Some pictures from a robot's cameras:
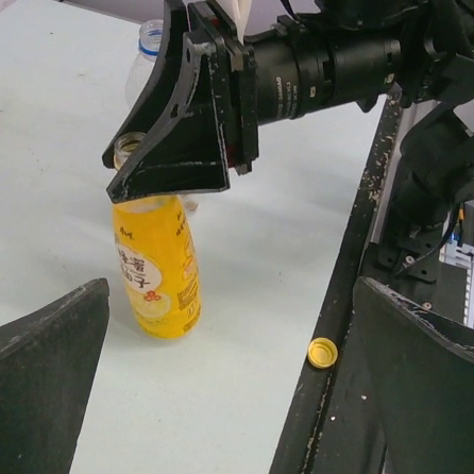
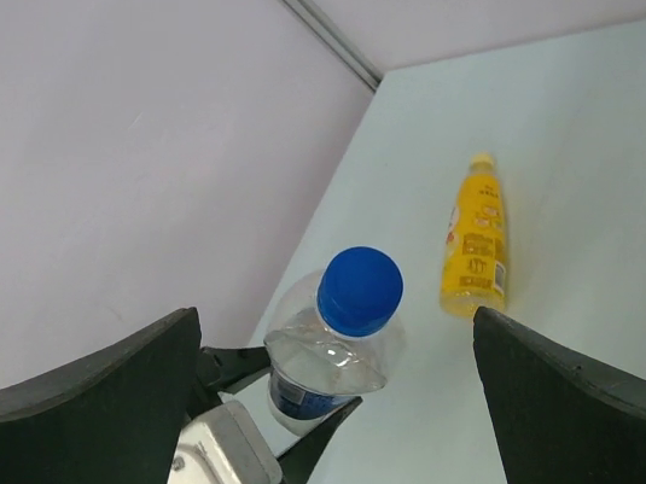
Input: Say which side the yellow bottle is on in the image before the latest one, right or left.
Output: left
